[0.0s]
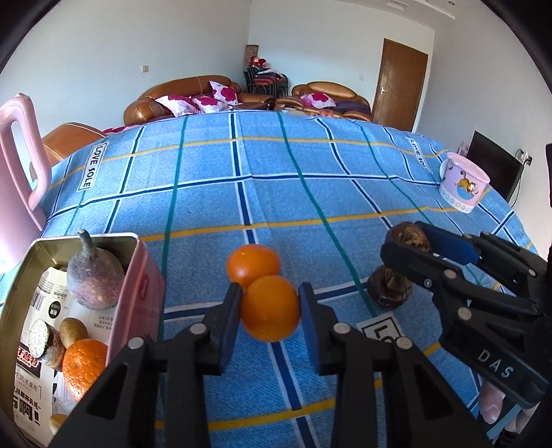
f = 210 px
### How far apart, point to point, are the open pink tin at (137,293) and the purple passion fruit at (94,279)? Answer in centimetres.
3.8

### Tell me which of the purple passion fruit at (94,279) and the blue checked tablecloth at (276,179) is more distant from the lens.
blue checked tablecloth

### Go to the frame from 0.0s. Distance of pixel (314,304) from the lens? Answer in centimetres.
9.5

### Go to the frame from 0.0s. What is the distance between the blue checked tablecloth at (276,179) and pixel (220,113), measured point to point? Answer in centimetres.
17.0

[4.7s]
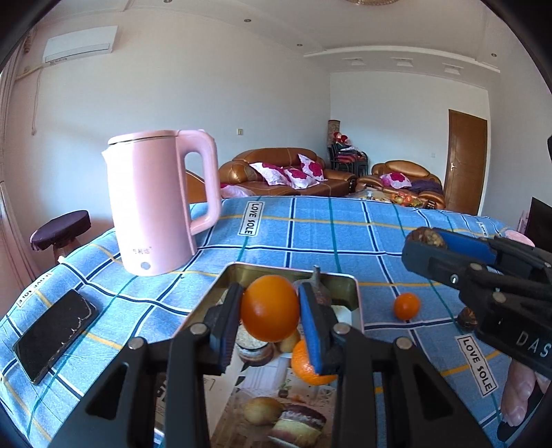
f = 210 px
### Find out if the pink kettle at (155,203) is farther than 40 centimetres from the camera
No

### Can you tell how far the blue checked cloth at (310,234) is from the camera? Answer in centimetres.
37.4

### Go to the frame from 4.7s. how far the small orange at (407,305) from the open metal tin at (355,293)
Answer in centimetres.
7.2

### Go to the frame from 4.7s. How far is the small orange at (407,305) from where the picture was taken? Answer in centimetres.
19.3

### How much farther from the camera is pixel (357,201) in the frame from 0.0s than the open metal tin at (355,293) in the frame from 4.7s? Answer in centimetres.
4.0

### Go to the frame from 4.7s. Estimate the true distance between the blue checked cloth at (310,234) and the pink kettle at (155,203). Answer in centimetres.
26.3

